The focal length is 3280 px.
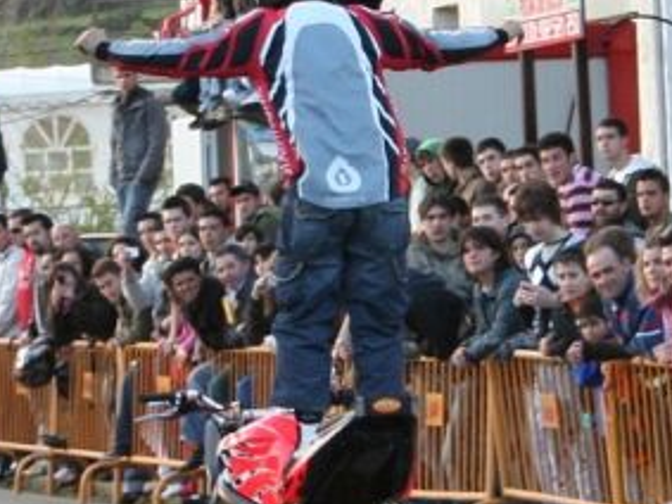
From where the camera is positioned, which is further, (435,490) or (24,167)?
(24,167)

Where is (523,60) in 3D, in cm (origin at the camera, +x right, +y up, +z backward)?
(144, 147, -2529)

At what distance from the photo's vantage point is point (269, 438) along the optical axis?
10836mm

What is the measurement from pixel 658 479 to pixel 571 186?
3.81 metres

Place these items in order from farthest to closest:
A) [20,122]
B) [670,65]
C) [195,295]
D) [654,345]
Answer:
[20,122] → [670,65] → [195,295] → [654,345]

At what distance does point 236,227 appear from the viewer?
22.8 metres

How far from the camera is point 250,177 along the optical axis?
113ft

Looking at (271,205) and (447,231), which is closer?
(447,231)

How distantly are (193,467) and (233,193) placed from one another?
9.51 ft

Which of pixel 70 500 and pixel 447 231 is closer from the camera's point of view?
pixel 447 231

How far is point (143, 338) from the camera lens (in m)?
22.3

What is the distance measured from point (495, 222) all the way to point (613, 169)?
198 centimetres

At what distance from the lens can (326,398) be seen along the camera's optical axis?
1084 cm

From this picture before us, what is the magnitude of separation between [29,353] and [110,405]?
3.09 feet

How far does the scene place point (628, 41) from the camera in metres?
33.5

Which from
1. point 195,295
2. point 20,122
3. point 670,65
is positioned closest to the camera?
point 195,295

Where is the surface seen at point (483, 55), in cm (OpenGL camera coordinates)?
(50, 66, -1112)

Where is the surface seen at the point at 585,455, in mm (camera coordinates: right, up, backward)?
(1280, -1042, -16827)

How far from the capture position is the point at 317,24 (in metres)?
10.8

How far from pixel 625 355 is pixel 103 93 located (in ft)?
150

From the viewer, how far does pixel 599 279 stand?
657 inches

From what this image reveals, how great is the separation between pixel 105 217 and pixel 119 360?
46.7 meters

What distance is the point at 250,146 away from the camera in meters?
34.8
